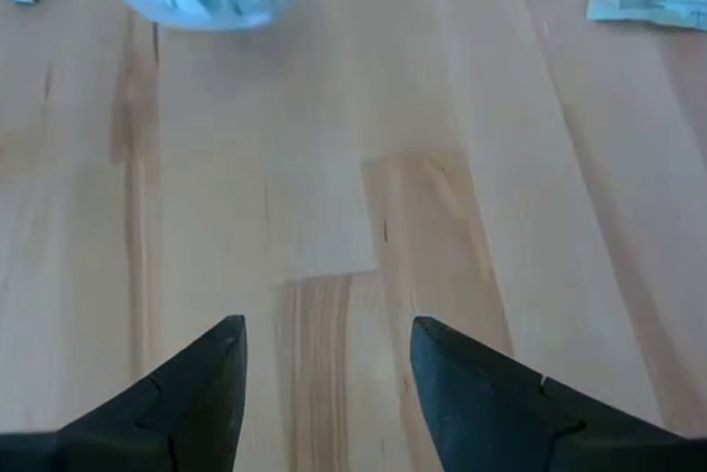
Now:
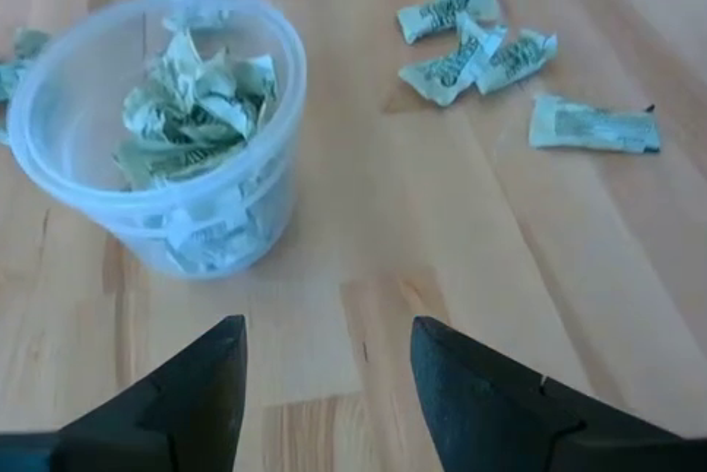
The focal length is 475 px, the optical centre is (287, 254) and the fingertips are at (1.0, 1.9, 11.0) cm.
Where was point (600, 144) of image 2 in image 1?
[668, 20]
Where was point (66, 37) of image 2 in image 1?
out of view
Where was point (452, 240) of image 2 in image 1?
[487, 121]
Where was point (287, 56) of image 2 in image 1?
out of view
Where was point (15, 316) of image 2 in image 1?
[20, 181]
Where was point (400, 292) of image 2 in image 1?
[425, 170]
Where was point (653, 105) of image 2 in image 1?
out of view
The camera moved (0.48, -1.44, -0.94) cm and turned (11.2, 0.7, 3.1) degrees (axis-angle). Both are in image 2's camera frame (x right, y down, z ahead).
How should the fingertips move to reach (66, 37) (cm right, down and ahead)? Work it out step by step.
Match in image 1: out of view, so can't triangulate
Depth by eye: about 18.3 cm
Right of the camera: about -8.6 cm
Down from the camera: about -8.5 cm
Offset = (right, down, depth) - fingertips = (-8.6, -8.5, 18.3) - (1.0, 1.9, 11.0) = (-9.6, -10.4, 7.3) cm
Between the fingers? no
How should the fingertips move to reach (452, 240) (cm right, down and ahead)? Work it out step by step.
Match in image 1: (487, 121)
Lens distortion: small
Without the rotation = (487, 121) rotated by (-11.2, -0.7, -3.1) degrees = (468, 208)
Shift in y = 208 - 240 = -32 px
Pixels from centre = 208 - 254 = -46 px
Depth = (focal length * move down - pixels from centre * move ahead) / shift = (475 * (-1.44) - (-46) * (-0.94)) / (-32) = (-684 - 43.24) / (-32) = -727.24 / (-32) = 22.7 cm
Right of the camera = (x - centre x) * depth / focal length = (452 - 287) * 22.7 / 475 = 7.9 cm
Down from the camera = (y - centre y) * depth / focal length = (240 - 254) * 22.7 / 475 = -0.7 cm
Offset = (right, down, depth) - fingertips = (7.9, -0.7, 22.7) - (1.0, 1.9, 11.0) = (6.9, -2.6, 11.7) cm
Between the fingers? no
